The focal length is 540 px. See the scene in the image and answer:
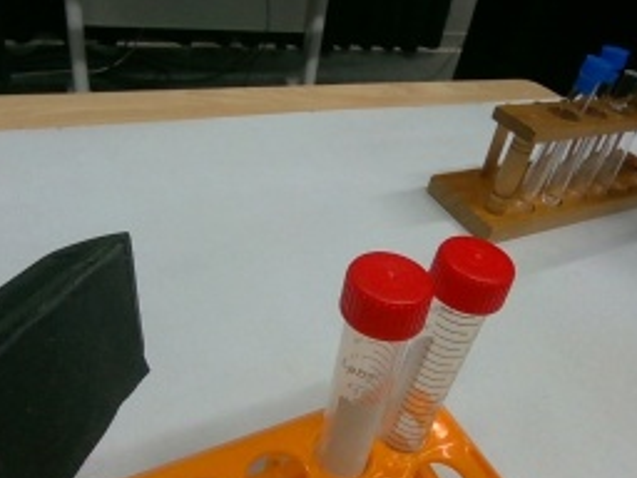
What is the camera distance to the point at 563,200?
0.392 metres

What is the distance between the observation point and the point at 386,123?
484mm

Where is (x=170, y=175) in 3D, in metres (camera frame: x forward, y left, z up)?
(0.358, 0.096, 0.042)

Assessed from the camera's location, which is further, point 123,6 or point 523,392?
point 123,6

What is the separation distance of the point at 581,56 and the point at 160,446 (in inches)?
51.53

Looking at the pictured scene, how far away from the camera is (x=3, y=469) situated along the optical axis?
6.0cm

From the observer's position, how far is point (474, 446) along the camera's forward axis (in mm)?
174

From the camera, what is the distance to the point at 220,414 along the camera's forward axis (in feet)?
0.739

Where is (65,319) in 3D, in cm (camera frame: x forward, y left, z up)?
(7.0, 3.2, -1.0)

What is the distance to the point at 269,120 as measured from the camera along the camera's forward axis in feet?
1.464

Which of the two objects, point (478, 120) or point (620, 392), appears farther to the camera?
point (478, 120)

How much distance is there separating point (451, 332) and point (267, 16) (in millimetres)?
1838

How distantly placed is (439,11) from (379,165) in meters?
2.457

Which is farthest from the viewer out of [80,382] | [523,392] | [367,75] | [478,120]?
[367,75]

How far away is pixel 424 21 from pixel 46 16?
162.0 centimetres

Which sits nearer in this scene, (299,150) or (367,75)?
(299,150)

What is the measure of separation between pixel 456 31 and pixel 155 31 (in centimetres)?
151.2

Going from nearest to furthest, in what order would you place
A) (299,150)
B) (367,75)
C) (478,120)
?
(299,150) < (478,120) < (367,75)

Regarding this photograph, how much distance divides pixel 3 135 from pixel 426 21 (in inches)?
99.47

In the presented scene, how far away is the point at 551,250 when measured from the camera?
1.191 ft

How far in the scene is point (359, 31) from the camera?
8.012 ft

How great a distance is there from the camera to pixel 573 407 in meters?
0.257

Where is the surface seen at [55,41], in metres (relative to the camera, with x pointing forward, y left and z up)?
(1.975, 0.937, 0.710)
